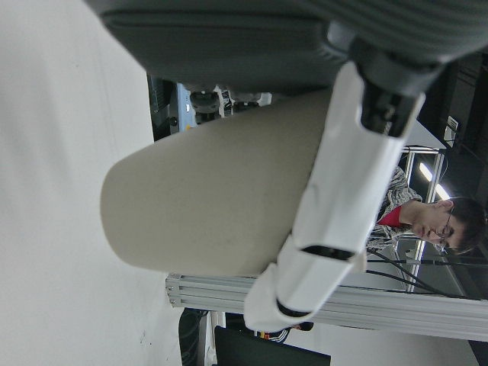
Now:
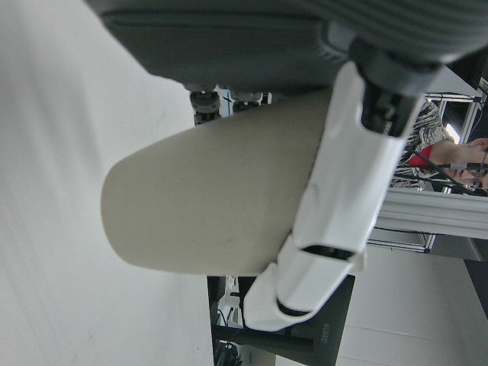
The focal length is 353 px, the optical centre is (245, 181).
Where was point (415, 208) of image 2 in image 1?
[376, 310]
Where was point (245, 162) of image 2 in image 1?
moved
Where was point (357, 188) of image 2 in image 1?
moved
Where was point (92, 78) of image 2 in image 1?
[62, 247]
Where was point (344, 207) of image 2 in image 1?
moved
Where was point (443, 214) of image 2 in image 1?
[402, 315]
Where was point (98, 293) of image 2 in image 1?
out of view
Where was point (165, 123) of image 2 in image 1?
hidden
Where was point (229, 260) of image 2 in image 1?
moved
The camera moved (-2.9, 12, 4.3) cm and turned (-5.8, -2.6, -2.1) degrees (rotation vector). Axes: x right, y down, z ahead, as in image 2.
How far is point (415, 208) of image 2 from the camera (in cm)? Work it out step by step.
Same point in image 1: (376, 310)
Lens distortion: small
With the camera's turn undone = (376, 310) rotated by (5.8, 2.6, 2.1) degrees = (386, 278)
Disparity in y = 278 - 208 = 70 px
Pixels from centre = 278 - 181 = 97 px
Depth = (focal length × move down - pixels from centre × move ahead) / disparity = (353 × 12 - 97 × 4.3) / 70 = (4236 - 417.1) / 70 = 3818.9 / 70 = 54.6 cm
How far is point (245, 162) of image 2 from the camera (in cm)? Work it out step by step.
Same point in image 1: it moved, so can't triangulate
Depth by eye ≈ 11.9 cm
